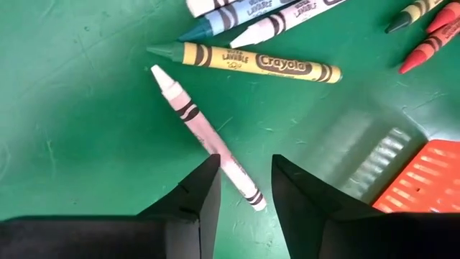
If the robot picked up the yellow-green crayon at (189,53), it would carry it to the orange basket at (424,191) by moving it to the right in the frame.
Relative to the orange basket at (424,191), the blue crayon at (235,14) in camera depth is closer.
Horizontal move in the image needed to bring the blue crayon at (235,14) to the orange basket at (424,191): right.
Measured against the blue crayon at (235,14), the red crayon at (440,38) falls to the right in the image.
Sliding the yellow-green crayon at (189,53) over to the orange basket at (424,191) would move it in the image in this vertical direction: down.
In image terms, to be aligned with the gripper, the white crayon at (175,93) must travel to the right.
